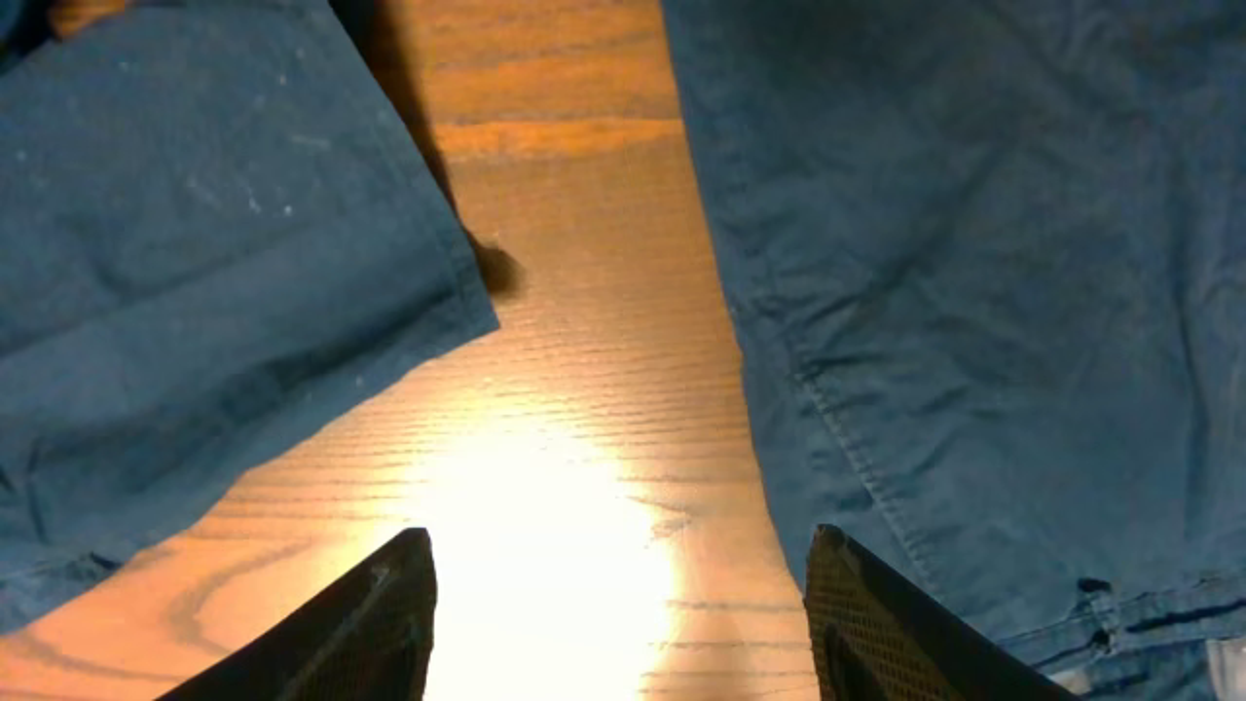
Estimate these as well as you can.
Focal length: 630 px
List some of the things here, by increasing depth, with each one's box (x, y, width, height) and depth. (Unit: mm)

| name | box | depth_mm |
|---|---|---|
| dark blue cloth | [664, 0, 582, 670] | 272 |
| dark blue cloth | [0, 2, 496, 629] | 307 |

